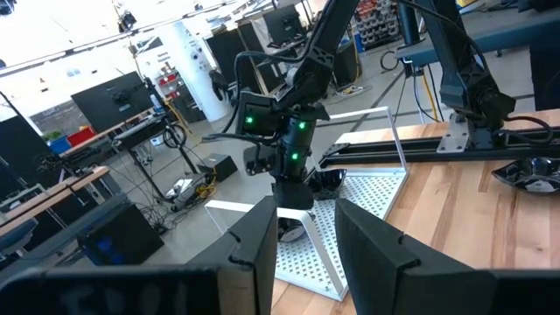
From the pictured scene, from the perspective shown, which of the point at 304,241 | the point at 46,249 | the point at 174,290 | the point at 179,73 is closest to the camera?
the point at 174,290

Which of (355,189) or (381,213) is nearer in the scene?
(381,213)

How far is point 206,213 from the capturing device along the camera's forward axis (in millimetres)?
2788

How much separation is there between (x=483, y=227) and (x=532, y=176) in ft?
0.378

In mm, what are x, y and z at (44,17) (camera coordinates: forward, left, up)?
(3791, 3219, 1921)

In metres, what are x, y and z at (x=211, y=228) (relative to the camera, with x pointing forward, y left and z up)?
(2.503, 0.629, -0.607)

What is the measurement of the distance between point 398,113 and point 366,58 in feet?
8.358

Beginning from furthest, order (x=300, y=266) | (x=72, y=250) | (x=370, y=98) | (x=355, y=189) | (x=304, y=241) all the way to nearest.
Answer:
(x=370, y=98), (x=72, y=250), (x=355, y=189), (x=304, y=241), (x=300, y=266)

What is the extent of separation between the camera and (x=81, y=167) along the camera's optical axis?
9.240 ft

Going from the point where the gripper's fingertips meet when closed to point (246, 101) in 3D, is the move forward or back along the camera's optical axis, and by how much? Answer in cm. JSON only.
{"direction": "forward", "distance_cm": 32.8}

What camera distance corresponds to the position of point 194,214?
9.458 feet

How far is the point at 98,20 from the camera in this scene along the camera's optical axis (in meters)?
4.377

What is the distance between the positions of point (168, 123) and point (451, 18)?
3117 mm

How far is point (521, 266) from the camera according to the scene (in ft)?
1.111

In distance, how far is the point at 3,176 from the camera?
2.840m

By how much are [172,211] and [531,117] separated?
315.1 centimetres

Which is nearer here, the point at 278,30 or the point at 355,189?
the point at 355,189

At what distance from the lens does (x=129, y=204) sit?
8.024 ft

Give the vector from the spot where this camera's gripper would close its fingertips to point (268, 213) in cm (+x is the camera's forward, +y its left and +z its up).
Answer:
(-1.9, 1.5, 0.2)

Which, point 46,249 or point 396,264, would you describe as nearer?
point 396,264

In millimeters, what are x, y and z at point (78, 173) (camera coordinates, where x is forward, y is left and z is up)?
(2633, 1916, -127)

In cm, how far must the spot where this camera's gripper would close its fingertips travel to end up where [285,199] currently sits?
34.6

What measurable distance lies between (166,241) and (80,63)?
343.5 centimetres

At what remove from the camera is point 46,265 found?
8.340 feet

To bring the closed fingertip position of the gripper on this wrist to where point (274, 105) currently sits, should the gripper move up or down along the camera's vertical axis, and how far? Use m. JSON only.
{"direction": "up", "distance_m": 0.104}

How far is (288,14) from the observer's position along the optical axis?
3795 mm

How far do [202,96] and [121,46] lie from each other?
1513 millimetres
